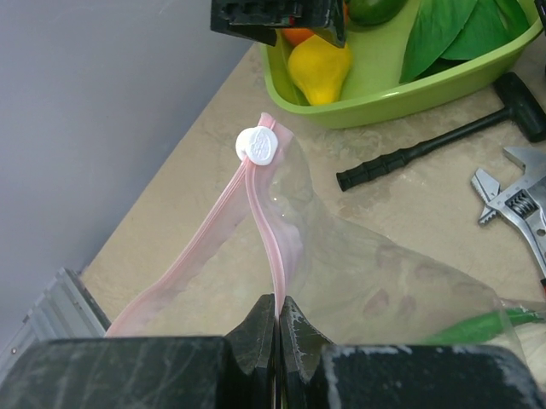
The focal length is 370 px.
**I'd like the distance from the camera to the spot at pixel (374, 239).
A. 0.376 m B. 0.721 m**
A. 0.376 m

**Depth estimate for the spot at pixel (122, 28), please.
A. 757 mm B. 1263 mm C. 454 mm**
C. 454 mm

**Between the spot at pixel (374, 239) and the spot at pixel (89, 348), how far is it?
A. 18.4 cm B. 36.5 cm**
B. 36.5 cm

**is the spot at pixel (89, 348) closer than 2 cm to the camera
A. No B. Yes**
A. No

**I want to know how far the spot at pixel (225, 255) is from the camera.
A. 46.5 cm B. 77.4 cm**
A. 46.5 cm

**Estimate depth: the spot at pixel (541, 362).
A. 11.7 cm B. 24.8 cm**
B. 24.8 cm

